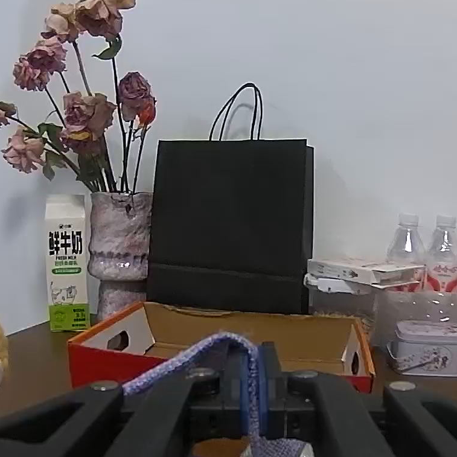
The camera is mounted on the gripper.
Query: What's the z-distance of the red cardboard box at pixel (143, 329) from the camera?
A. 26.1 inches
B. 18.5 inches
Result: A
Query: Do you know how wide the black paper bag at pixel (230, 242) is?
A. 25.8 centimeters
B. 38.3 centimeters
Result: A
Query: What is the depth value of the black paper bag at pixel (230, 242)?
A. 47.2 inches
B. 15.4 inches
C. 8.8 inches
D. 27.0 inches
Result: D
